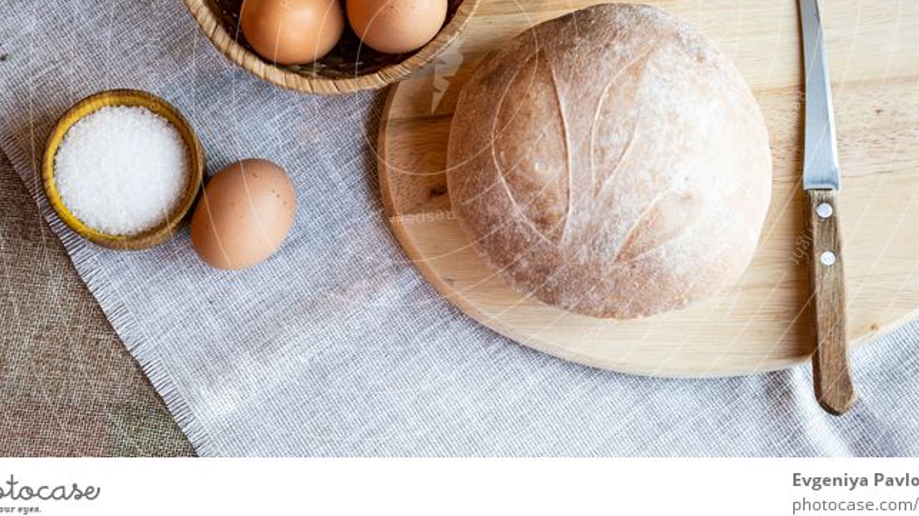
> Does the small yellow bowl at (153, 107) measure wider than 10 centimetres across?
no
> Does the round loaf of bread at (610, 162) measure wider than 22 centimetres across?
no
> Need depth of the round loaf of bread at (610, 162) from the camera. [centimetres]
about 64.0 centimetres
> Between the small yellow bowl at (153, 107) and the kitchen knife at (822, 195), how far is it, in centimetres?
about 33.4 centimetres
